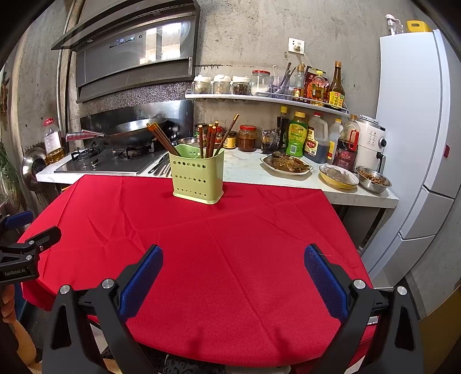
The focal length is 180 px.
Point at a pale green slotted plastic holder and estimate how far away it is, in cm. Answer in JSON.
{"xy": [197, 178], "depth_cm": 45.3}
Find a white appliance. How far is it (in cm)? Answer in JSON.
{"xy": [372, 142], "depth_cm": 64.4}
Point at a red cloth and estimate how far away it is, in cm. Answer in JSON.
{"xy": [234, 295], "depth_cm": 26.5}
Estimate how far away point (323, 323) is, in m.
0.208
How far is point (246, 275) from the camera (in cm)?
30.0
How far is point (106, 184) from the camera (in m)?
0.541
